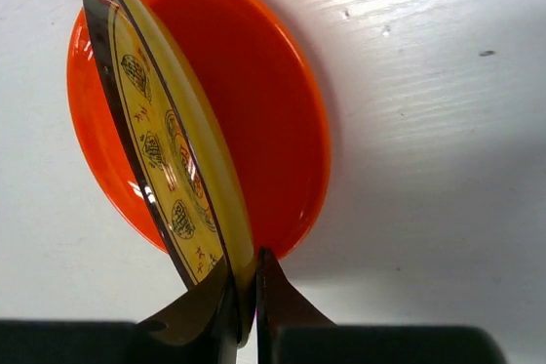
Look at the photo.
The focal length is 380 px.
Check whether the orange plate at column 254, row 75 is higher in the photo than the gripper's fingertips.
Yes.
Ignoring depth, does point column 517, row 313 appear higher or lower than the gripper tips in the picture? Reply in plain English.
In the picture, point column 517, row 313 appears lower than the gripper tips.
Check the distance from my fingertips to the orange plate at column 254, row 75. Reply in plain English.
Distance from the claw tips to the orange plate at column 254, row 75 is estimated at 75 millimeters.
